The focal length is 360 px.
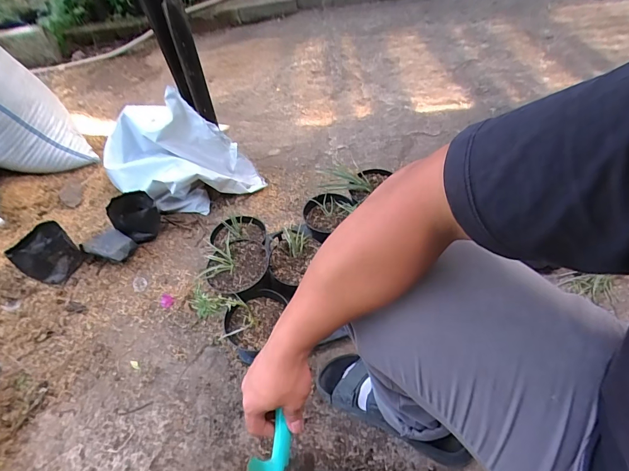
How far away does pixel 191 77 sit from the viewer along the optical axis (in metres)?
0.958

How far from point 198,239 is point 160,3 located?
1.832 feet

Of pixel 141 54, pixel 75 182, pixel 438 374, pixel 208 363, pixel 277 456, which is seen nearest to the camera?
pixel 438 374

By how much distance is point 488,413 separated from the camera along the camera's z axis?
0.347 metres

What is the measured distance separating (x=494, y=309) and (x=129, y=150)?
102.7cm

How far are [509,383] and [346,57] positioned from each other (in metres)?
1.612

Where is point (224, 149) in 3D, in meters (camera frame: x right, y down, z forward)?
(-0.248, -0.237, 1.004)

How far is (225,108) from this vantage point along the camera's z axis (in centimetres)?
143.5

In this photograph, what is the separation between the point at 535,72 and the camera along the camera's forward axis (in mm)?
1316

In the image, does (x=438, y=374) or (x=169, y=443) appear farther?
(x=169, y=443)

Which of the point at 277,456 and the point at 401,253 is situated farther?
the point at 277,456

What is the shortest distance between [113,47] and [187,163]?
1.669 meters

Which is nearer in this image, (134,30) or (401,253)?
(401,253)

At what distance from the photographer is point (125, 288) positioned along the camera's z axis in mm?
870

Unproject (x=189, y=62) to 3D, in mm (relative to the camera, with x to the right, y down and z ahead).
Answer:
(-320, -445, 937)

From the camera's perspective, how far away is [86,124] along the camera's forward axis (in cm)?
134.9

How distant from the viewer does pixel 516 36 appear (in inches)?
56.91

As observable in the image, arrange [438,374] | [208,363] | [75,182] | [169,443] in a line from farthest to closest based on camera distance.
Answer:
[75,182] > [208,363] > [169,443] > [438,374]

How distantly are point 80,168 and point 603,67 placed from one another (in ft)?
6.038

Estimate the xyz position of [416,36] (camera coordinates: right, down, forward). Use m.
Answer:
(0.438, -0.858, 1.568)

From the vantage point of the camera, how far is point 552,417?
0.328 m

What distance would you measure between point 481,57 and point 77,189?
1.513m

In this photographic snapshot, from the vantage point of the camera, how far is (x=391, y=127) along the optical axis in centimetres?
118.9
